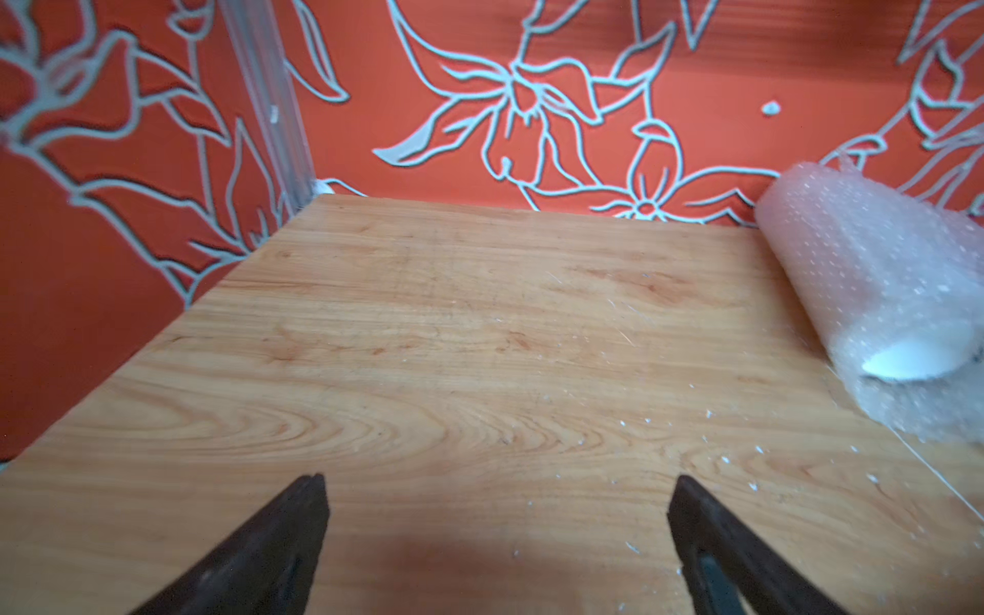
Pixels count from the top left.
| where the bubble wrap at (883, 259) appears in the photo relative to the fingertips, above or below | above |
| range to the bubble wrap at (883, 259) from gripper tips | 34.9 centimeters |
